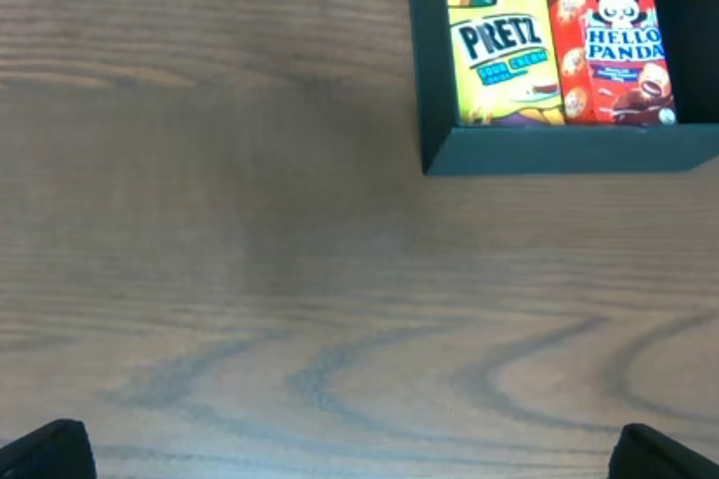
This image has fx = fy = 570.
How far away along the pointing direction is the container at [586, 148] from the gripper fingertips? 28.6 cm
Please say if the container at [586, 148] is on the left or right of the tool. Right
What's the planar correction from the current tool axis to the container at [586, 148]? 15.6 cm to the right, then 2.8 cm down
